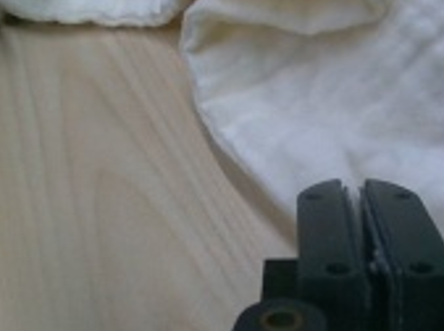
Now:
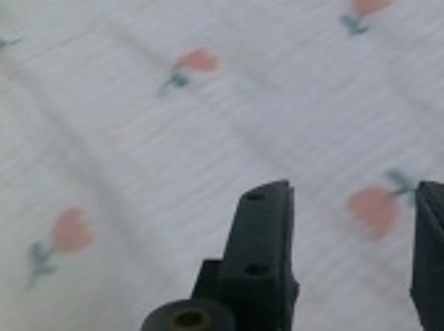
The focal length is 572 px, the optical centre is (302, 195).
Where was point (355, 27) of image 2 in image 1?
out of view
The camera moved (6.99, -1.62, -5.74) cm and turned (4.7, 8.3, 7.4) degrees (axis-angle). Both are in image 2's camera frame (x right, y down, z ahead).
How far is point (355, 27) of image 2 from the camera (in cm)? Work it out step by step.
Match in image 1: out of view, so can't triangulate
Estimated depth ~ 22.1 cm
